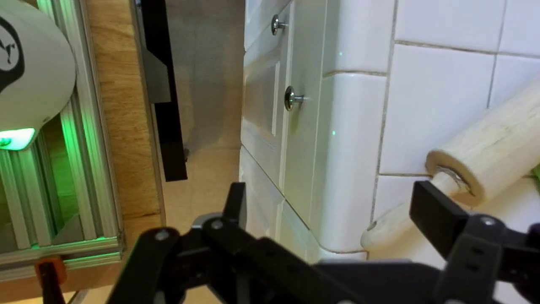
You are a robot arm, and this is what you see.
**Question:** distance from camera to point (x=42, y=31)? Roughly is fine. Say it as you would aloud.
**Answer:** three hundred four millimetres

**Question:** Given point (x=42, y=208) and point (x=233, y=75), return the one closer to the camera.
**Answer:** point (x=42, y=208)

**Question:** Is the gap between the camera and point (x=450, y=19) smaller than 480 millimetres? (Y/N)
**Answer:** Y

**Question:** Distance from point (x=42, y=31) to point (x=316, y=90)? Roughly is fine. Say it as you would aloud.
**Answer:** two hundred seventy-eight millimetres

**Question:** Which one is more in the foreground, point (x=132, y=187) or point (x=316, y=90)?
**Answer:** point (x=316, y=90)

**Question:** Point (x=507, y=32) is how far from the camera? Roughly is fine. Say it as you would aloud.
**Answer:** two hundred seventy-five millimetres

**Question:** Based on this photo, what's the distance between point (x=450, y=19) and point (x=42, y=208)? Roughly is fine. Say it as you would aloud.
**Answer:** four hundred seventy-six millimetres

